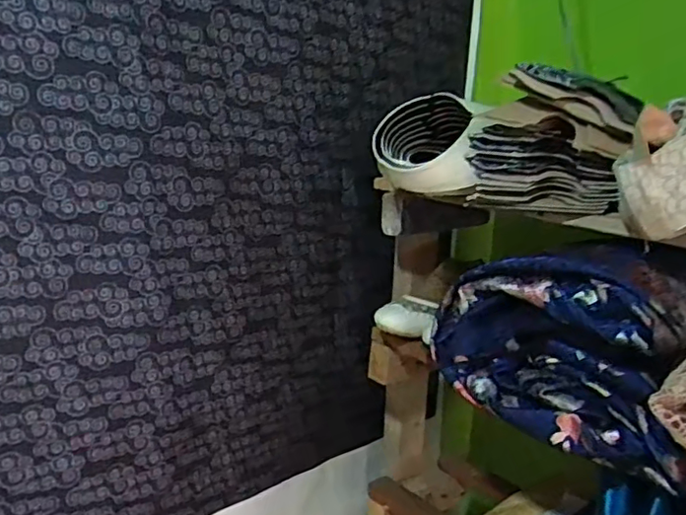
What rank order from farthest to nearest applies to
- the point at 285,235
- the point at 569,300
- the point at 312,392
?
the point at 312,392 → the point at 285,235 → the point at 569,300

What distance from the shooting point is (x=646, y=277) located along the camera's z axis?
57.8 cm

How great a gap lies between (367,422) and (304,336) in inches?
7.77

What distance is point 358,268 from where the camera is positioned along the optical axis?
0.917 meters

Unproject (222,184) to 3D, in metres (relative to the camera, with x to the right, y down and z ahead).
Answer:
(-0.147, -0.088, 0.748)

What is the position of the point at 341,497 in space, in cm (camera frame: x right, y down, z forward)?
(-0.3, 40.7, 104.0)

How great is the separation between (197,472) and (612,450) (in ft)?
1.661

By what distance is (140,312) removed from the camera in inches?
27.32

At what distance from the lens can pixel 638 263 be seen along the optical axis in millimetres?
584

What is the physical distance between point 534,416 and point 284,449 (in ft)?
1.391

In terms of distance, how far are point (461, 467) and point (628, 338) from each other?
1.625 feet

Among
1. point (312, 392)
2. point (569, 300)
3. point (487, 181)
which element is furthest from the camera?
point (312, 392)

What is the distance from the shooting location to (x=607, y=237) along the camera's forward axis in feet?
1.951

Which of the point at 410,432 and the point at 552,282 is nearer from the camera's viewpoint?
the point at 552,282

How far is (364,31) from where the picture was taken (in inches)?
33.12

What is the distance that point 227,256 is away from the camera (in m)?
0.771

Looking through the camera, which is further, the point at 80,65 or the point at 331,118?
the point at 331,118

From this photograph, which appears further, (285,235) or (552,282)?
(285,235)

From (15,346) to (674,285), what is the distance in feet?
2.130

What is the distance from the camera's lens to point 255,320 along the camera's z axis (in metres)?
0.822

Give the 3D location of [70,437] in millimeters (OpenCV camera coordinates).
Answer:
(-301, 198, 677)

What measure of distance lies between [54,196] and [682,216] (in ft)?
1.935

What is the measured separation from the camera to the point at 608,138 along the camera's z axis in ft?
1.981
